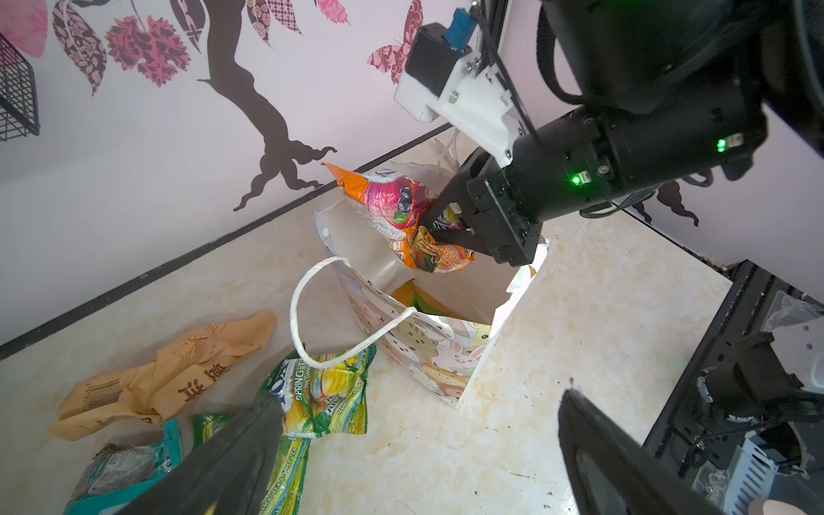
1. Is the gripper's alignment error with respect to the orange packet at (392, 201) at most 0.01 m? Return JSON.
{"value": false}
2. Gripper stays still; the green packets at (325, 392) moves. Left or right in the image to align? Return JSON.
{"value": "right"}
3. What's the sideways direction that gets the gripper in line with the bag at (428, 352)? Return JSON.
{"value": "right"}
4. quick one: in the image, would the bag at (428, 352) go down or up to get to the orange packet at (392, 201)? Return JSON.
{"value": "up"}
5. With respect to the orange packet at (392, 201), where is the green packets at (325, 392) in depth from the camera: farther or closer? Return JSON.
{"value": "farther"}
